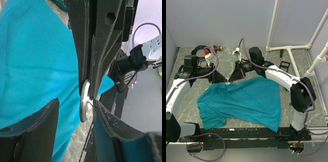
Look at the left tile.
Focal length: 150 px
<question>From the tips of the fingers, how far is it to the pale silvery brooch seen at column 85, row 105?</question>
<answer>About 0.012 m</answer>
